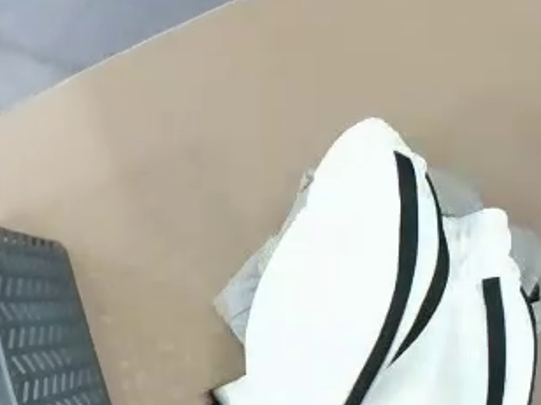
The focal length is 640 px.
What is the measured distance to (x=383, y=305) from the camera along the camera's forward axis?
1.040ft

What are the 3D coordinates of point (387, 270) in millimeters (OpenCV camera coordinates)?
(60, 35, 321)

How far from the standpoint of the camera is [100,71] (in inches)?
19.78

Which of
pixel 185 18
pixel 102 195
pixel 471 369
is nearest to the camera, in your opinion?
pixel 471 369

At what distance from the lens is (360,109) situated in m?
0.449

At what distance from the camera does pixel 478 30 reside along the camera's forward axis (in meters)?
0.437

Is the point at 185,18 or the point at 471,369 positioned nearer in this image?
the point at 471,369

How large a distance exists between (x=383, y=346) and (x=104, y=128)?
0.294m

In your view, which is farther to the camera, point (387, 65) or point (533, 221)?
point (387, 65)

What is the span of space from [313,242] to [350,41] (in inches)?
7.02

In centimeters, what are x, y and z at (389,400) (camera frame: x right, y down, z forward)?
(6.5, 10.9, 33.3)

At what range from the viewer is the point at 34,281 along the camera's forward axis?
42.3 centimetres

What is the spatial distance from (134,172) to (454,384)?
11.23 inches

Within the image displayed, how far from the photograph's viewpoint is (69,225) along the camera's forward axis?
0.492 m

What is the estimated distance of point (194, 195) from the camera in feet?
1.543

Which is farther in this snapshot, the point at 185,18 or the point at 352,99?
the point at 185,18

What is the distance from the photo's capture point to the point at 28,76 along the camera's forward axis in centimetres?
156.4

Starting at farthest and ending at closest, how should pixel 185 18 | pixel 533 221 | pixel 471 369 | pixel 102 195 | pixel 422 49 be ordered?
pixel 185 18 → pixel 102 195 → pixel 422 49 → pixel 533 221 → pixel 471 369

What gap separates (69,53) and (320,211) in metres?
1.359

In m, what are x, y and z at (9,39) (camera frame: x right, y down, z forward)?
(-0.708, -0.453, 1.594)

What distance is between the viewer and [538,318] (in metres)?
0.377

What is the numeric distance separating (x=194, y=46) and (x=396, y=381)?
297 mm

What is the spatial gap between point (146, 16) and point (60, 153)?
1098 millimetres
